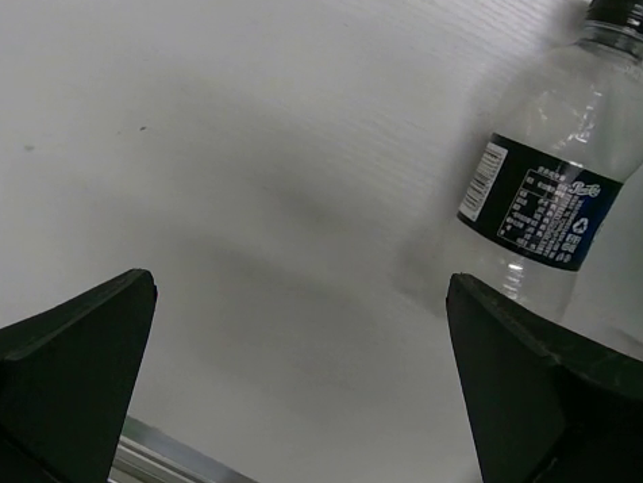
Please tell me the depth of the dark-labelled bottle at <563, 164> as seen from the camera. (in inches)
8.1 in, roughly.

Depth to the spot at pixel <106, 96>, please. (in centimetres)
Approximately 27.3 cm.

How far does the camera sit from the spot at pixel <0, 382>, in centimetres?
About 8.0 cm.

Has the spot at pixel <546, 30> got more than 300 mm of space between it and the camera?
no

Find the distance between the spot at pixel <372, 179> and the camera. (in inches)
Maybe 10.7 in.

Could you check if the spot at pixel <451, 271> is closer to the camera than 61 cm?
yes

